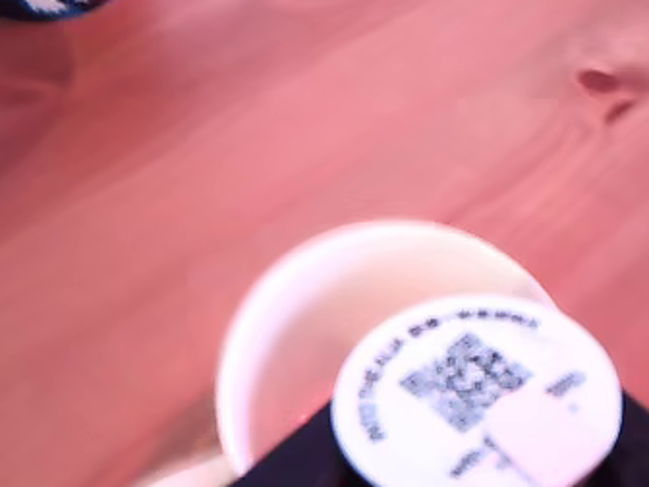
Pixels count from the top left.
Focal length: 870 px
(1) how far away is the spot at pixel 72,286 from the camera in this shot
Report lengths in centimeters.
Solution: 29.1
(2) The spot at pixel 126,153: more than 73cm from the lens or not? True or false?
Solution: false
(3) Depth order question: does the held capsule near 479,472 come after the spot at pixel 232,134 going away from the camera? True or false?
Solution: false
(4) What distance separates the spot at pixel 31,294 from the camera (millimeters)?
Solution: 289
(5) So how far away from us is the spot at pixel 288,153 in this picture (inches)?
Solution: 12.6
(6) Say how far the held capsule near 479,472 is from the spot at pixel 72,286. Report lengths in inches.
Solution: 8.7
